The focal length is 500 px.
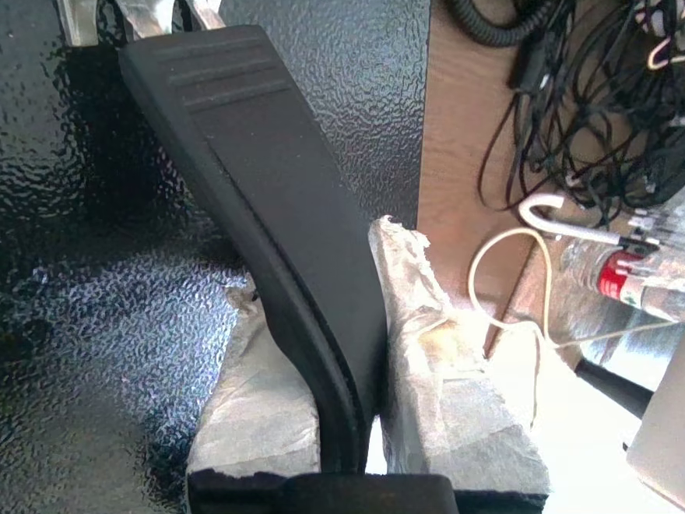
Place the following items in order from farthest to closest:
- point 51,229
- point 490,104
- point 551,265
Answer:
point 551,265
point 490,104
point 51,229

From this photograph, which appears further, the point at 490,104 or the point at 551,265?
the point at 551,265

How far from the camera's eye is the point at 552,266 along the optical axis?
769 millimetres

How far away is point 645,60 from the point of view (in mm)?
658

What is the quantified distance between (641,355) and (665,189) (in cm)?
38.9

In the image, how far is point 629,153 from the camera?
745 mm

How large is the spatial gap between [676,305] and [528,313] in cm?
18.3

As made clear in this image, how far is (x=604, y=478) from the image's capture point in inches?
44.74

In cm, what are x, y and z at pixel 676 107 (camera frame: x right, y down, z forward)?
(44.9, -20.3, 72.3)

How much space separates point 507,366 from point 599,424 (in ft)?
1.238

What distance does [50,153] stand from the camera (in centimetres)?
19.8

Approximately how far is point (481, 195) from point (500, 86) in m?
0.131

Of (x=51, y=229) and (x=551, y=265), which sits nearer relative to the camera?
(x=51, y=229)

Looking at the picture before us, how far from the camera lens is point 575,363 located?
92.8cm

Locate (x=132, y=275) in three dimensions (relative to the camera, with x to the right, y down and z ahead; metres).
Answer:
(-0.094, 0.008, 0.217)

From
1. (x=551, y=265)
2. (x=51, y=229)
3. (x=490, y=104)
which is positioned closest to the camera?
(x=51, y=229)

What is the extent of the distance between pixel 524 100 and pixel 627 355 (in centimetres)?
63.6

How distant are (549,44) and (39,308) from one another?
56.7 cm

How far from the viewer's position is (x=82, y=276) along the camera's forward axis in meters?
0.213

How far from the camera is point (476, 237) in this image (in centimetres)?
66.9

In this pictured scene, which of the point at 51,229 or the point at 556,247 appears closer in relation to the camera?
the point at 51,229

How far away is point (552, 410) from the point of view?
3.015ft

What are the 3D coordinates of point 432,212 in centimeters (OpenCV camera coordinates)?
(10.4, -5.2, 60.8)
